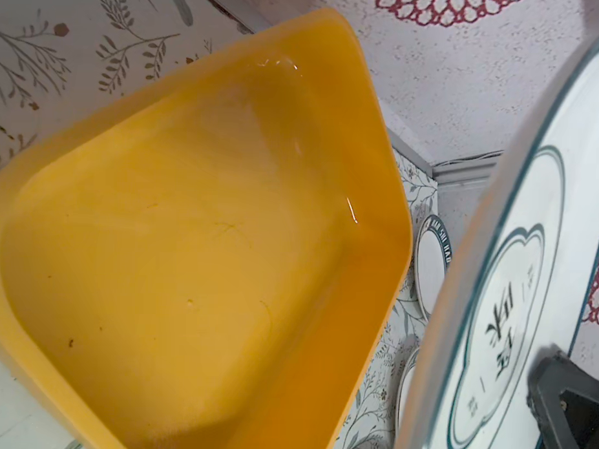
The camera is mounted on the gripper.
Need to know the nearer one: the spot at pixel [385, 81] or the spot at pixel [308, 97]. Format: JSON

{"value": "spot at pixel [308, 97]"}

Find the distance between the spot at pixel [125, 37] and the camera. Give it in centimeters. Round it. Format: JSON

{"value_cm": 31}

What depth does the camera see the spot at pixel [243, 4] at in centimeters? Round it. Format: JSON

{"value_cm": 43}

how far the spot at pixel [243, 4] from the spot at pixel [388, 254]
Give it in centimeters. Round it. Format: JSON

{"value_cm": 27}

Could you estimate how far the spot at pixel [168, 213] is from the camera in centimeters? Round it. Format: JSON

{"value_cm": 31}

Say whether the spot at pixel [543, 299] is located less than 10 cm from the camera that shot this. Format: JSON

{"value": false}

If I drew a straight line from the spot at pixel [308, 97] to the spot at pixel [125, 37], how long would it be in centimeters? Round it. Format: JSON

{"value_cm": 17}

